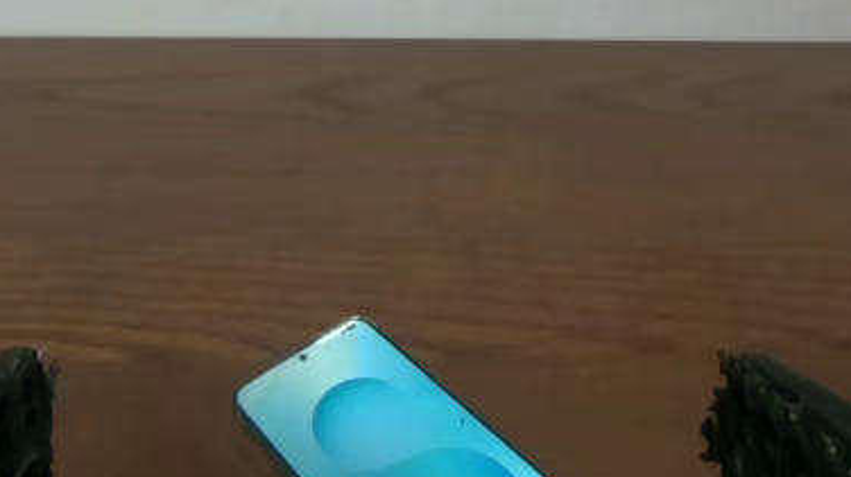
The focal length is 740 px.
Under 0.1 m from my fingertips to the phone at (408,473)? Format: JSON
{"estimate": false}

